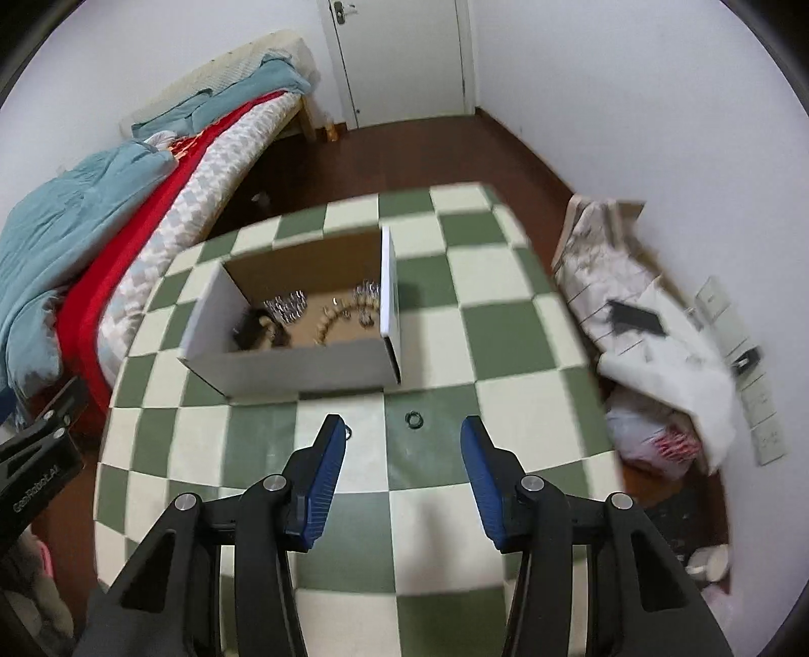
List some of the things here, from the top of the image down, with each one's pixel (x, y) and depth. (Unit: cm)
1. beaded bracelet: [363, 302]; 29.7 cm
2. silver chain: [288, 308]; 30.7 cm
3. white cardboard box: [352, 356]; 21.1 cm
4. silver ring: [414, 420]; 23.5 cm

